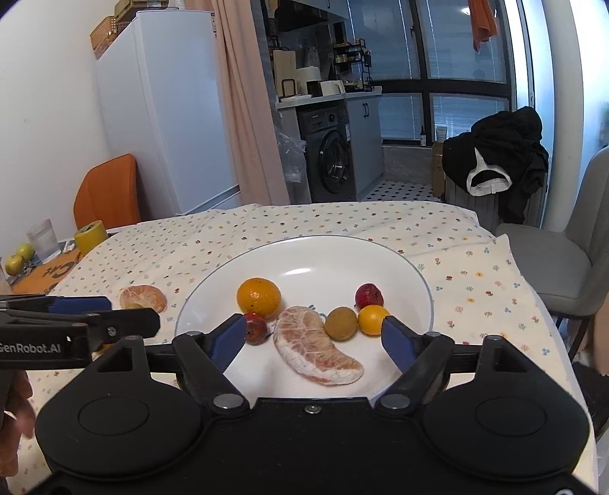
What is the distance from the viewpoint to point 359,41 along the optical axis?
6.901ft

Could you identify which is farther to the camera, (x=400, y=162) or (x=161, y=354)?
(x=400, y=162)

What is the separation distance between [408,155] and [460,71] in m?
0.982

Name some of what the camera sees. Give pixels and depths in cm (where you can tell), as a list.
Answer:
- dark red fruit (255, 329): 22.0 cm
- glass (44, 240)
- peeled pomelo segment (314, 345): 20.0 cm
- white plate (316, 255): 29.3 cm
- small yellow fruit (372, 320): 20.9 cm
- brown-green round fruit (341, 323): 21.1 cm

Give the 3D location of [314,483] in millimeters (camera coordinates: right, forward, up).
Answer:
(0, 35, -38)

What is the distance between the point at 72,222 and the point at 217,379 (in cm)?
148.8

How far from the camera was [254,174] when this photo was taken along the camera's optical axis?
1235 mm

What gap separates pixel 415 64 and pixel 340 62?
0.706 metres

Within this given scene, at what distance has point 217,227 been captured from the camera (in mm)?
455

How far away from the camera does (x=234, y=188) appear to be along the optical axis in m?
1.229

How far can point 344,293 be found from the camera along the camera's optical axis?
26.3cm

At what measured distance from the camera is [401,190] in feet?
8.067

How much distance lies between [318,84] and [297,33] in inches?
34.30

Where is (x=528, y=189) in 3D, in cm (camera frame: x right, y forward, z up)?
(76.1, 77.5, 22.1)

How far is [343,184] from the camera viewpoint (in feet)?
6.558

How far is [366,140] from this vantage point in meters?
2.237

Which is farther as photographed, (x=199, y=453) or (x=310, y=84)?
(x=310, y=84)

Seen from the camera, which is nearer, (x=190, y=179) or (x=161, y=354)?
(x=161, y=354)
